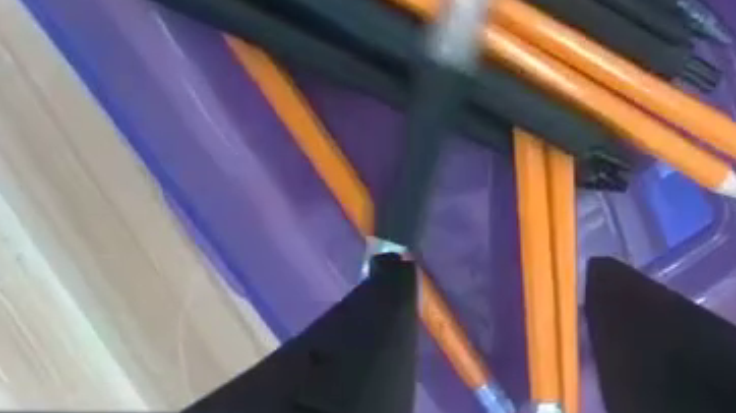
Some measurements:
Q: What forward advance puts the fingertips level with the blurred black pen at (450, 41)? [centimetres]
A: Close to 4.5 cm.
